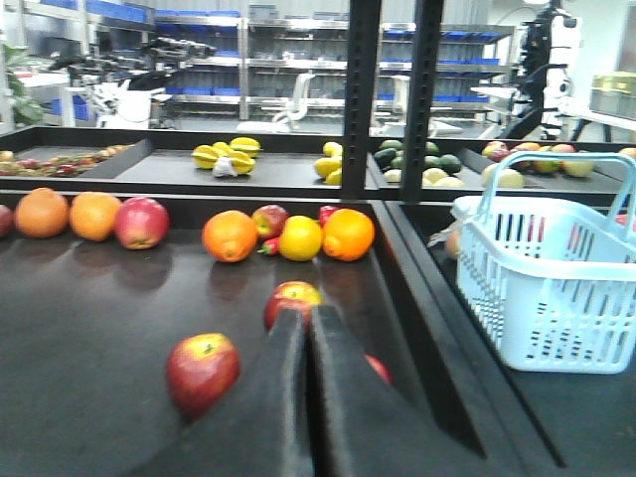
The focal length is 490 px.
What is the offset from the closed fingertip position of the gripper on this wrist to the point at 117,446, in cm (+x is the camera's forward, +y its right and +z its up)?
(34.5, -17.6, -18.2)

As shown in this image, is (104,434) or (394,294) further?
(394,294)

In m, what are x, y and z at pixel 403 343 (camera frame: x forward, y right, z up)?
(0.649, 0.129, -0.162)

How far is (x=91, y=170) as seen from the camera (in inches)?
51.19

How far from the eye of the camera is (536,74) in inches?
96.75

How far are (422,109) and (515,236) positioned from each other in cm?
33.1

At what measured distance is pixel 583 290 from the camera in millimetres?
543

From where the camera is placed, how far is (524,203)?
2.541 feet

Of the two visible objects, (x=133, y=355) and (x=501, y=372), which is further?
(x=133, y=355)

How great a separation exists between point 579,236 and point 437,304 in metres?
0.28

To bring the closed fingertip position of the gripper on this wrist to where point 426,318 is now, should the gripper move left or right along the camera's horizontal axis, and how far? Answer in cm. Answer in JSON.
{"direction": "right", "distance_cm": 14.2}

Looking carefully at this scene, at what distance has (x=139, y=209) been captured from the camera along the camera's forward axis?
2.936 feet

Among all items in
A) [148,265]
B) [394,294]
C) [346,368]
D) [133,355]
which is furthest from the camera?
[148,265]

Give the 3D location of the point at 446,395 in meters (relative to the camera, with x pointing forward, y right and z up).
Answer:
(0.485, 0.138, -0.171)

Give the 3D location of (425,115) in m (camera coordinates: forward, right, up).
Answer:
(0.981, 0.239, 0.209)

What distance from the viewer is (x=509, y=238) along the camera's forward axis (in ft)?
2.61

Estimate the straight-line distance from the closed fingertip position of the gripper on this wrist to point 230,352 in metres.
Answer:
0.40

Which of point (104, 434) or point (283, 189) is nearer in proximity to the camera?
point (104, 434)

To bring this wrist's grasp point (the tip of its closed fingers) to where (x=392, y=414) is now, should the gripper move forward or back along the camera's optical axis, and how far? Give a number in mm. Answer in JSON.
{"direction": "back", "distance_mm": 46}

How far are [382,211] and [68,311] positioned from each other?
0.58m

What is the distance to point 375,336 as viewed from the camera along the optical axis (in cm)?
66.2

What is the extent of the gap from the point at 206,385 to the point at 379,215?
22.32 inches

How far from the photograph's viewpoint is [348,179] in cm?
103.7

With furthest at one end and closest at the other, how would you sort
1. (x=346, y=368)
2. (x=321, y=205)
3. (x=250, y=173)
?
(x=250, y=173) → (x=321, y=205) → (x=346, y=368)

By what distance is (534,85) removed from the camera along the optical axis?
8.203 ft

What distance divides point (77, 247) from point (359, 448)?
0.96 meters

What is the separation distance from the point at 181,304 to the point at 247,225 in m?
0.20
